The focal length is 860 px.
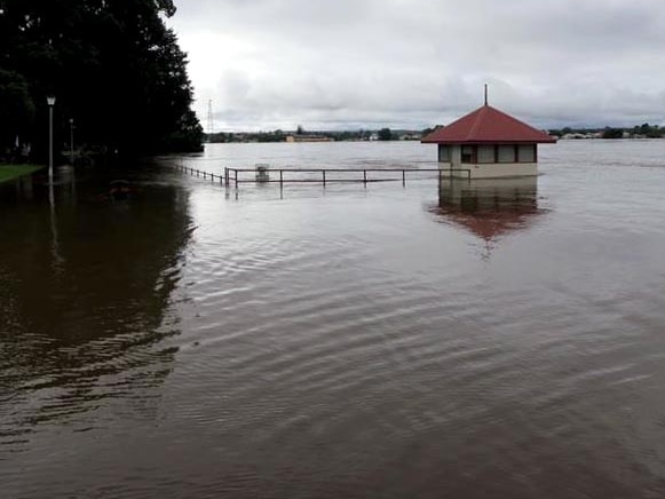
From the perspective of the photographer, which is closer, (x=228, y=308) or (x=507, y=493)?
(x=507, y=493)

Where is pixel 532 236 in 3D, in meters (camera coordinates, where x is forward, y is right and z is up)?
(20.42, 4.80, 0.32)

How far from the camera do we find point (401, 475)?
611 cm

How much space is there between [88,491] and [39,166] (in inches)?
2373

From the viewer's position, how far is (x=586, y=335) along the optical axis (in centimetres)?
1022

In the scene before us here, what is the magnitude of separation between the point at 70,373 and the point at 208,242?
36.2 feet

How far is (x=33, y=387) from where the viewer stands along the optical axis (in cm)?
826

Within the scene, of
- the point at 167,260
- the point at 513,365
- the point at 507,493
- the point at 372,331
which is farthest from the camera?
the point at 167,260

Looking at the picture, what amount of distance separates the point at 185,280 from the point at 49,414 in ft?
22.6

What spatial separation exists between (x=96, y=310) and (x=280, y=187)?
2943 centimetres

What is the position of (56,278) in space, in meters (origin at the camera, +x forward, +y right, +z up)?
(14.48, -4.57, -0.48)

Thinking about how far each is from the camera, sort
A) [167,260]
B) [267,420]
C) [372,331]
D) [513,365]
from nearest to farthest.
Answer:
[267,420] < [513,365] < [372,331] < [167,260]

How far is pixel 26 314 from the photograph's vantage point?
38.3 ft

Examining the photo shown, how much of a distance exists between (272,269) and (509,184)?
29399 mm

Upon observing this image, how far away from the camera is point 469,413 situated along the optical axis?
24.3 ft

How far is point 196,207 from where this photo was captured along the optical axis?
29.7 metres

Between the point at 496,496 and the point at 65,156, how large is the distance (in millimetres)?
74787

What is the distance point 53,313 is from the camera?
38.5 ft

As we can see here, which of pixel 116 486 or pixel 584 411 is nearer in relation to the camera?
pixel 116 486

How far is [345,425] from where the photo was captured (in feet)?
23.5

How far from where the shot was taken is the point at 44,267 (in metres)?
15.8

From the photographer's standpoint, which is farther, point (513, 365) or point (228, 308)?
point (228, 308)

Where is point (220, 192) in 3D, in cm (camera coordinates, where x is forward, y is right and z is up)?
(3797, -492, 249)
